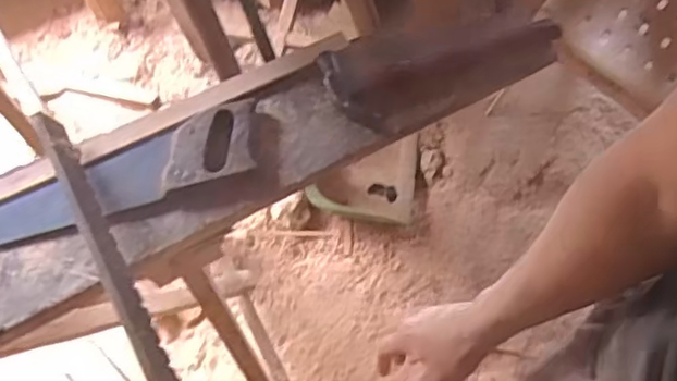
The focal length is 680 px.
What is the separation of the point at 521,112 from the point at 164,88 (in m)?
0.89

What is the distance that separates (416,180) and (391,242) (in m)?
0.17

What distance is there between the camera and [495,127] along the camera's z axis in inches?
63.45

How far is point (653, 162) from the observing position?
1.336ft

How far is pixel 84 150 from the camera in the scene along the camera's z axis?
34.20 inches

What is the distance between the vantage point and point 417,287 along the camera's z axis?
1.45 m

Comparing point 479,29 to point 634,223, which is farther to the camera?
point 479,29

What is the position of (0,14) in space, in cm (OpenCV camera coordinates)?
(-82.8, -44.1, 172.6)

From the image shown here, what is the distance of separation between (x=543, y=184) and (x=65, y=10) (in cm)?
132.1

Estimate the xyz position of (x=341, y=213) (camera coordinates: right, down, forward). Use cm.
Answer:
(1.2, 4.7, 148.9)

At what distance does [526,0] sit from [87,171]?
4.556ft

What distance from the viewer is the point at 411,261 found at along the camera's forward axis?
4.819 ft

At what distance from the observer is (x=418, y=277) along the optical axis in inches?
57.18

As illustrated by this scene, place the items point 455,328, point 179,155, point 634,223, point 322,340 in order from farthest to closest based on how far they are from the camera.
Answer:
1. point 322,340
2. point 179,155
3. point 455,328
4. point 634,223

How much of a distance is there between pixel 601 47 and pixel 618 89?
0.09 meters

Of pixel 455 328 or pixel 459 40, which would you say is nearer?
pixel 455 328

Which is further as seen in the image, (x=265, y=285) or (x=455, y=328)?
(x=265, y=285)

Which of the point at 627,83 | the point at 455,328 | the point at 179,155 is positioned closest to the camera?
the point at 455,328

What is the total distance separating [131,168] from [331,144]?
246 mm

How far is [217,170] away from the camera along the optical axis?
848mm

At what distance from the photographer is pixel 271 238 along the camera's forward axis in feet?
4.95

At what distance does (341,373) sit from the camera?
4.557ft

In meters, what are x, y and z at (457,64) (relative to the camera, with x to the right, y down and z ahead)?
(0.162, -0.169, 0.887)
